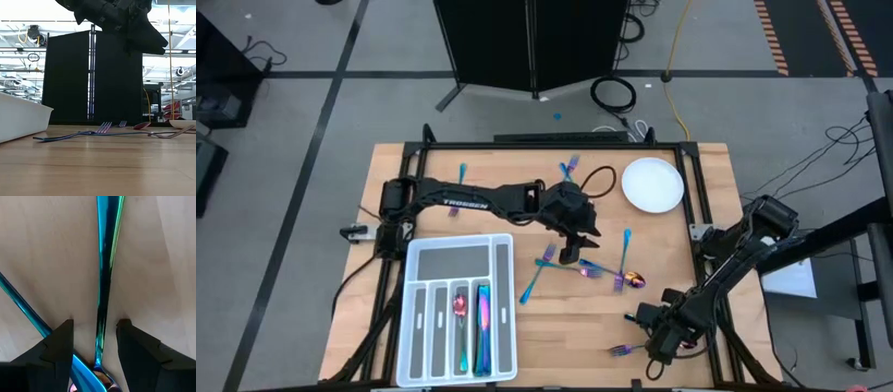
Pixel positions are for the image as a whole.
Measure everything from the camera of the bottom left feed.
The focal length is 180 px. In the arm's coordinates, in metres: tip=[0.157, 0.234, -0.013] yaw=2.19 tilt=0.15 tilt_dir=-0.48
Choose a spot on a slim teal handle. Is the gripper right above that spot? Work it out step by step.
Slim teal handle: pixel (106, 267)
Where the gripper would land: (95, 324)
Gap right in the picture ≈ 0.004 m
Gap up in the picture ≈ 0.038 m
Picture right, in the arm's axes = (cos(yaw), sin(yaw)) = (cos(2.19), sin(2.19)) = (-0.580, 0.814)
Picture up, in the arm's axes = (-sin(yaw), cos(yaw)) = (-0.814, -0.580)
Move = gap right × picture right + gap up × picture up = 0.004 × (-0.580, 0.814) + 0.038 × (-0.814, -0.580) = (-0.033, -0.019) m
Goal = tip + move = (0.157, 0.234) + (-0.033, -0.019) = (0.124, 0.215) m
Distance to move = √((-0.033)² + (-0.019)²) = 0.038 m
Lined up (within 0.02 m)? 0.038 ≥ 0.02, so no
